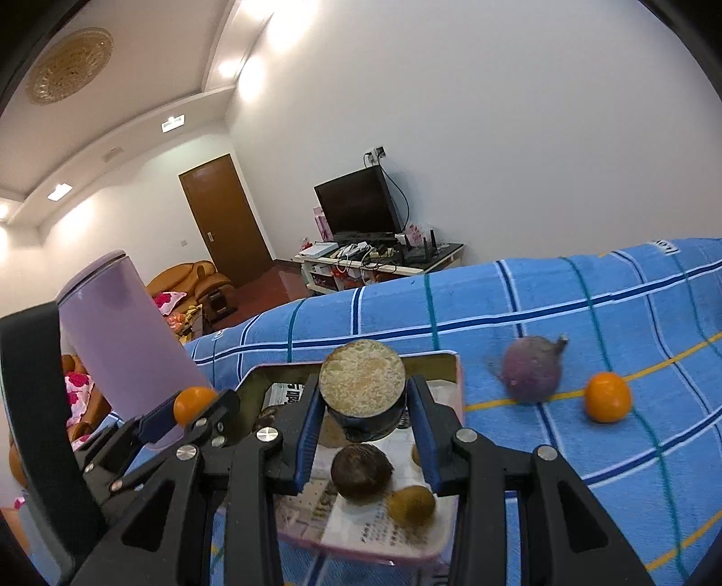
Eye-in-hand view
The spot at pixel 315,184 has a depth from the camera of 2292 millimeters.
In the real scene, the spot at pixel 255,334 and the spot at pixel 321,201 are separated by 1959 millimeters, point to point.
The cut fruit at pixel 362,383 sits 106 millimeters from the camera.
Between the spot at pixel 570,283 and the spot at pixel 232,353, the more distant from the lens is the spot at pixel 232,353.
